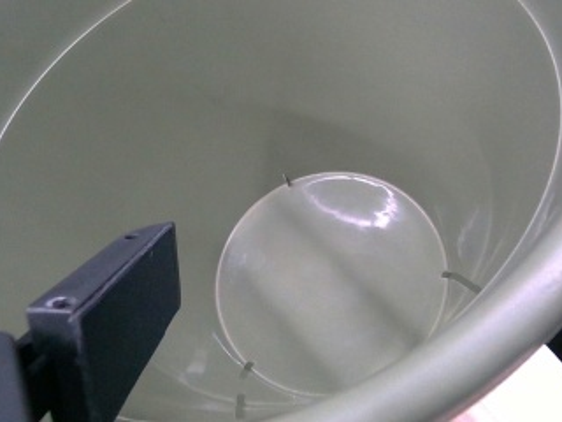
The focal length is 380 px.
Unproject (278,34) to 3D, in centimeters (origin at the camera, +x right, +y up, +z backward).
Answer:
(-0.1, 8.3, -18.0)

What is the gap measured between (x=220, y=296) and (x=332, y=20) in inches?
5.47

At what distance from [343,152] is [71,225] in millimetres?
132

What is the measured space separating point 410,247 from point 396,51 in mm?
87

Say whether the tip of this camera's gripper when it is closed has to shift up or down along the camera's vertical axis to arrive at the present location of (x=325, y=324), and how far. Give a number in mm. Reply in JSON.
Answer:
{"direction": "down", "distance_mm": 44}

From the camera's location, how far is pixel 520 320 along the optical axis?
51 millimetres

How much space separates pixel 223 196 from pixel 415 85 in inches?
4.23

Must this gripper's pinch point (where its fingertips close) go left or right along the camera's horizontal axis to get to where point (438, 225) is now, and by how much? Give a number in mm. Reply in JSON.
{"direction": "right", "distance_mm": 54}

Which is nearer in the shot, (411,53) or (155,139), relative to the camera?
(411,53)

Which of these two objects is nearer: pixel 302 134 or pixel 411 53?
pixel 411 53

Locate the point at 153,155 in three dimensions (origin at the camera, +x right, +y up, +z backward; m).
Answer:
(-0.062, 0.027, -0.194)

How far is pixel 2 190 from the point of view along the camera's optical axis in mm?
170

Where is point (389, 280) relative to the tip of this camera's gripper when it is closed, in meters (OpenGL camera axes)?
(0.032, -0.025, -0.058)

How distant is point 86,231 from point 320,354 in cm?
11.8

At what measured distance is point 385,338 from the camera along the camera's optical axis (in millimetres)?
161

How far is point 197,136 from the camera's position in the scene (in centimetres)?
19.7

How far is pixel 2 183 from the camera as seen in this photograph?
171mm

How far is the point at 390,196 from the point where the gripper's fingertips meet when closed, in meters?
0.082

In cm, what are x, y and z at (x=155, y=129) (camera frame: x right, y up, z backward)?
(-6.1, 4.0, -19.3)

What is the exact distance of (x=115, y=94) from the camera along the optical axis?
0.187 meters

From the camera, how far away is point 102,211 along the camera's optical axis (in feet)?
0.604

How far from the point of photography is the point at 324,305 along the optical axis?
0.174 meters

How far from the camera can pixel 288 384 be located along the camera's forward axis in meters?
0.161

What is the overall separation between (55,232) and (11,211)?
19 millimetres
